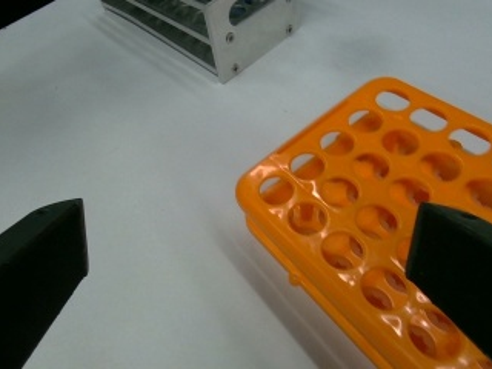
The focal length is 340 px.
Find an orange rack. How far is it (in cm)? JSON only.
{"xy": [380, 202], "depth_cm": 15.9}
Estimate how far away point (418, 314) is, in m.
0.13
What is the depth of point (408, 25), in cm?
29.6
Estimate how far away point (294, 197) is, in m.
0.17
